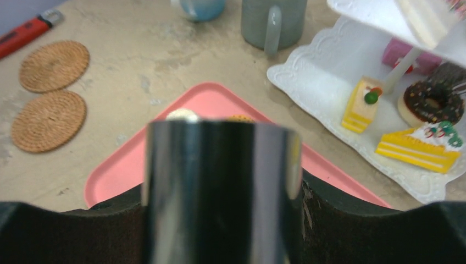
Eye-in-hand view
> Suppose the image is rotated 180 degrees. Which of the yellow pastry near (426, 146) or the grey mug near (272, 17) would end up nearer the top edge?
The yellow pastry
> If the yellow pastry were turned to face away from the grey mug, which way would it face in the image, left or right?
Right
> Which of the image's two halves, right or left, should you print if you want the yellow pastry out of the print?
Left
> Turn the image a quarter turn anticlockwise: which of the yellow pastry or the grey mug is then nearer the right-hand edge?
The yellow pastry
